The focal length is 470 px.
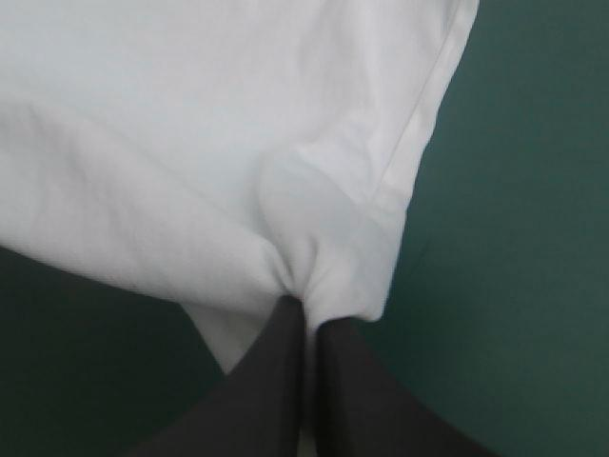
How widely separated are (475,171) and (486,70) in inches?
2.05

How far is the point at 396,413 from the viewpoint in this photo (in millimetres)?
70

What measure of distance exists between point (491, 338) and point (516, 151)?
0.087 metres

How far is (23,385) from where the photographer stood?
0.233m

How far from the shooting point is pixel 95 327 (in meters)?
0.231

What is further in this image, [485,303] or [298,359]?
[485,303]

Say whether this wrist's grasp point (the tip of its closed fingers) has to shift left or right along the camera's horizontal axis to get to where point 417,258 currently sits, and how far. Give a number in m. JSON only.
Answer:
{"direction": "right", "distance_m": 0.052}

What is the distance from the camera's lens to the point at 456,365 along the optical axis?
0.210 meters

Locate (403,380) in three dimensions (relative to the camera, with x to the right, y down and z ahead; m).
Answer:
(0.045, 0.078, 0.212)

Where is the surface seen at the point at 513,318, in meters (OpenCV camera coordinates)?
(0.093, 0.050, 0.211)

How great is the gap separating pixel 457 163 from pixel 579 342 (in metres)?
0.094

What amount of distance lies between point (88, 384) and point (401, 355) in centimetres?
15.0

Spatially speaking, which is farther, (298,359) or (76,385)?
(76,385)

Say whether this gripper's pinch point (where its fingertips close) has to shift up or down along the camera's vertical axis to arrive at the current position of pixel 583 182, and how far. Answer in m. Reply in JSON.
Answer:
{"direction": "up", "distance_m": 0.043}

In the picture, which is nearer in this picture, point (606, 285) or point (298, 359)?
point (298, 359)

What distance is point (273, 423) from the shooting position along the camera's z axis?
0.221 ft

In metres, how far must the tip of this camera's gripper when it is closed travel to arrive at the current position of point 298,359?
0.026

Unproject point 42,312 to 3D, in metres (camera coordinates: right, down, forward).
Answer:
(-0.130, 0.053, 0.236)

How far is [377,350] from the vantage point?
0.215 meters

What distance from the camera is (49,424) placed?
0.753ft

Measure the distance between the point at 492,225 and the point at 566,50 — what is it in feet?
0.300

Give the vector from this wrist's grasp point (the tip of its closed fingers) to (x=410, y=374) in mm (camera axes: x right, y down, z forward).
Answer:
(47, 43, 90)

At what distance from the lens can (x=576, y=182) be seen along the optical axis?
8.57 inches

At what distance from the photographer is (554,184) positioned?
21.9cm

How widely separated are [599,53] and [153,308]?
0.812 feet
